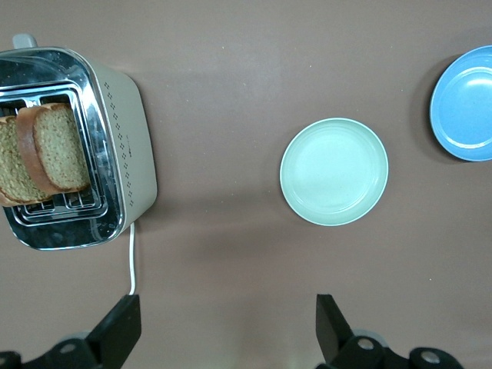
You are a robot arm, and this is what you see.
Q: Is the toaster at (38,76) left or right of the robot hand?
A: left
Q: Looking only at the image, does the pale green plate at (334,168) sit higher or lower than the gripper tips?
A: Higher.
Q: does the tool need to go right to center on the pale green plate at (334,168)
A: Yes.
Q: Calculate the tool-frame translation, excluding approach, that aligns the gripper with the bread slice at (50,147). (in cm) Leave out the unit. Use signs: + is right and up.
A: [-21.4, 9.2]
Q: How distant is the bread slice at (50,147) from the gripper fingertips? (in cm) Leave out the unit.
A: 29.3
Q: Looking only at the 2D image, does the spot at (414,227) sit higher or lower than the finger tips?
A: Higher.
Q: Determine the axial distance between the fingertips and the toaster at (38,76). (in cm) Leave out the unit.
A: 19.4
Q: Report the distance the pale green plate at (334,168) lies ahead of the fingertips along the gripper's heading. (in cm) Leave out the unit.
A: 39.9
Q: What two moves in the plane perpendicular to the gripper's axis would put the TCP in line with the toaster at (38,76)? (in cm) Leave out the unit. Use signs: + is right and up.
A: [-23.4, 17.5]
